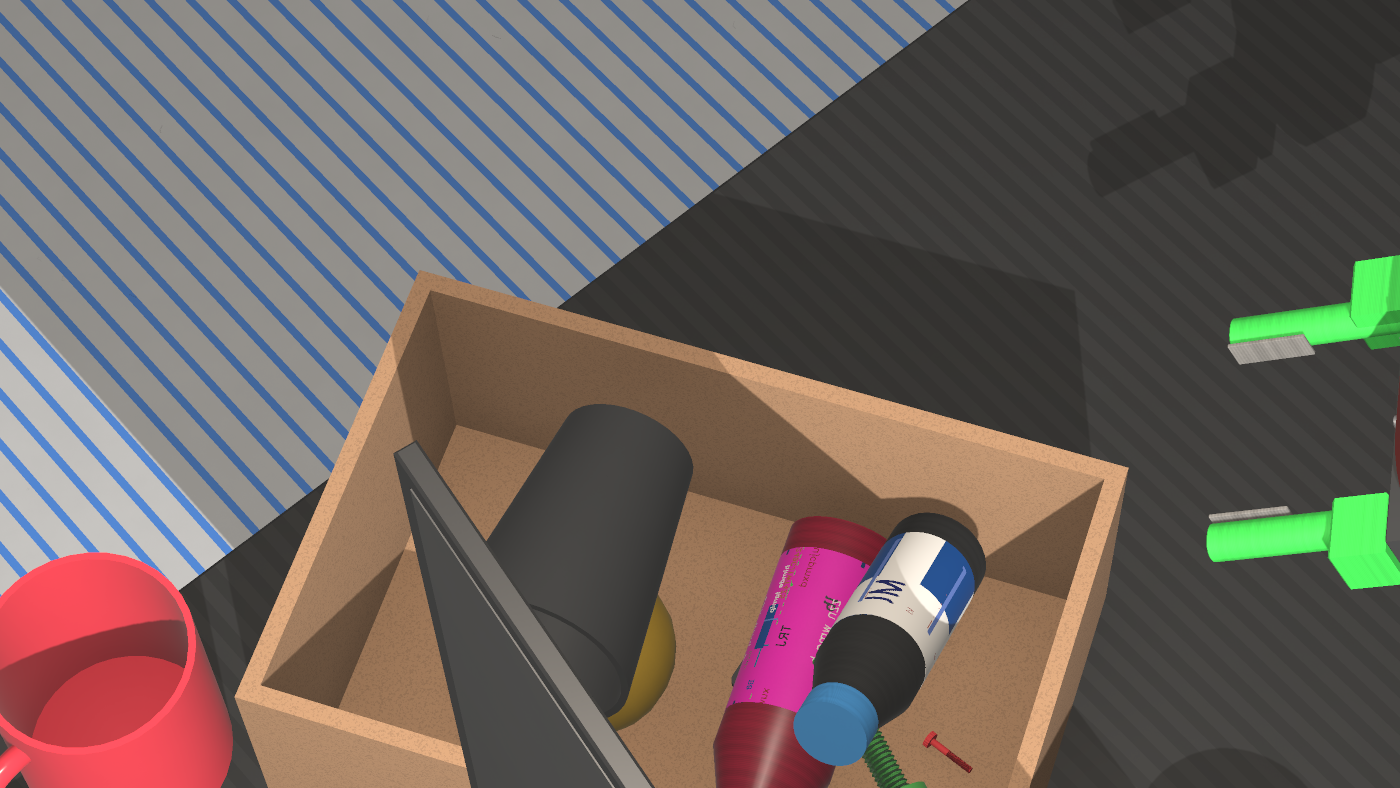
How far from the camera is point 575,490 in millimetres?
1322

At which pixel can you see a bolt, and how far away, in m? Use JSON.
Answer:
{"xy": [945, 751], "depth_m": 1.410}

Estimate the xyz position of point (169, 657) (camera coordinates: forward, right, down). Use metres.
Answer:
(1.439, -0.224, 0.111)

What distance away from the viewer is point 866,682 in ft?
4.299

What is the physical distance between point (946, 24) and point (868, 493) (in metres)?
0.278

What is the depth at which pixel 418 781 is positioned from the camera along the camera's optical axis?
1.323m

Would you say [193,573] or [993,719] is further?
[193,573]

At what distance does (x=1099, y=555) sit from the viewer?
1327mm

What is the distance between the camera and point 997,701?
1.425 metres

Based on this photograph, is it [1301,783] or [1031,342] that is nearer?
[1301,783]

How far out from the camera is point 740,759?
1.366 meters

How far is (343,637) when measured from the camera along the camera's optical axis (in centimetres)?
141.0

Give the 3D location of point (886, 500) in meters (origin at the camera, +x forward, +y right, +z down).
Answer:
(1.422, 0.078, 0.044)

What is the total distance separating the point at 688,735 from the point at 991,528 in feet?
0.502

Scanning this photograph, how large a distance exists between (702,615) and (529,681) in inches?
18.21

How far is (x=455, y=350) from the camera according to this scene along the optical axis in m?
1.433

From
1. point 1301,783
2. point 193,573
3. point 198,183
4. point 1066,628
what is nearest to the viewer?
point 1066,628

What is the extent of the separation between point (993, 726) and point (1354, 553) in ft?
0.950
